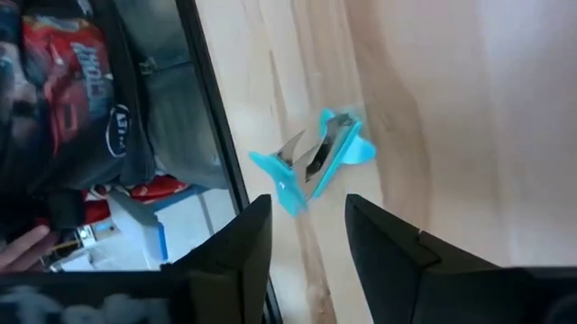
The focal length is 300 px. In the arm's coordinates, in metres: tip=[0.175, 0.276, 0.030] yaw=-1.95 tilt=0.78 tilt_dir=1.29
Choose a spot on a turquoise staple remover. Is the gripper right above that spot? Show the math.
Turquoise staple remover: at (311, 162)
Where the gripper would land: (373, 175)
Gap right in the picture ≈ -0.022 m
Gap up in the picture ≈ 0.005 m
Picture right, in the arm's axes = (cos(yaw), sin(yaw)) = (cos(-1.95), sin(-1.95)) = (-0.370, -0.929)
Picture up, in the arm's axes = (-sin(yaw), cos(yaw)) = (0.929, -0.370)
Move = gap right × picture right + gap up × picture up = -0.022 × (-0.370, -0.929) + 0.005 × (0.929, -0.370) = (0.013, 0.019) m
New position = tip + move = (0.175, 0.276) + (0.013, 0.019) = (0.188, 0.295) m
Distance to move = √(0.013² + 0.019²) = 0.023 m
Lined up (within 0.02 m)? 0.023 ≥ 0.02, so no
